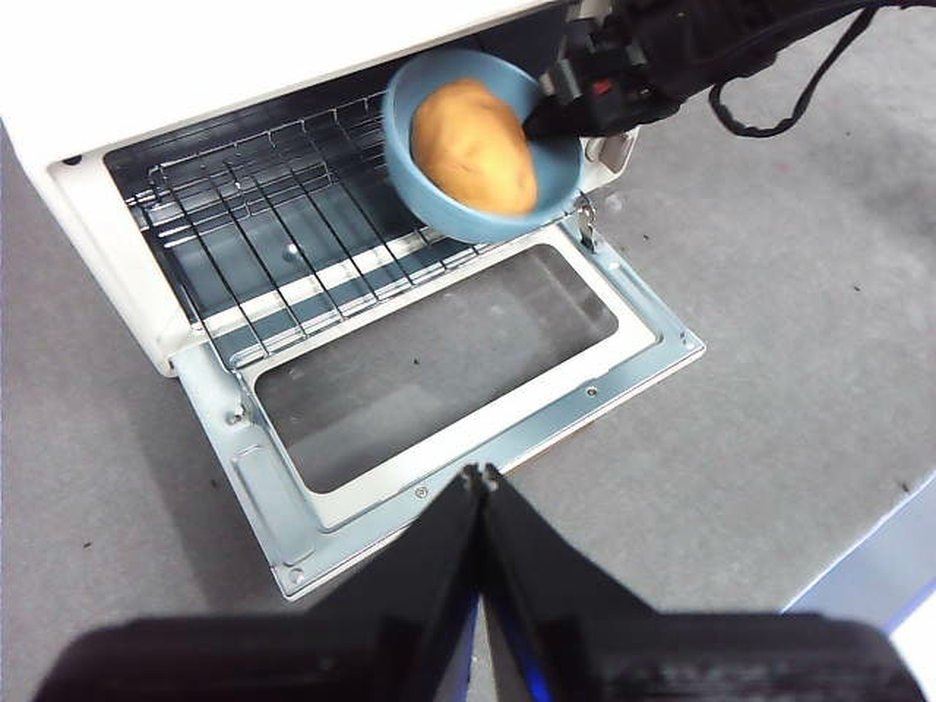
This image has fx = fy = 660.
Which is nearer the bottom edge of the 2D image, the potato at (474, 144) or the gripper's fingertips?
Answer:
The gripper's fingertips
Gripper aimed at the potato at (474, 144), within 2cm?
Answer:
No
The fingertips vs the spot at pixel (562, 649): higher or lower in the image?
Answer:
Higher
